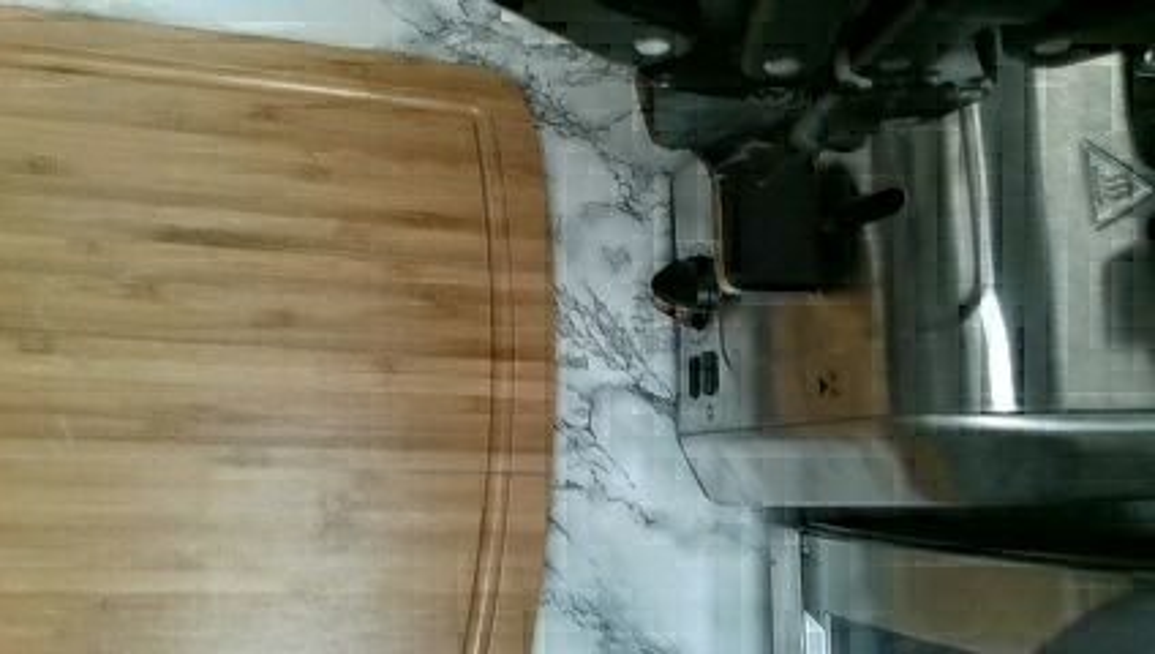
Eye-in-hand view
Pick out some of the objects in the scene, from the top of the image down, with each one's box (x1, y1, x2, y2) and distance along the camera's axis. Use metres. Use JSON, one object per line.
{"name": "wooden cutting board", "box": [0, 8, 553, 654], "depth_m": 0.318}
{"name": "stainless steel appliance", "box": [673, 57, 1155, 507], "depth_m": 0.199}
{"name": "stainless steel appliance", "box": [795, 531, 1155, 654], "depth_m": 0.277}

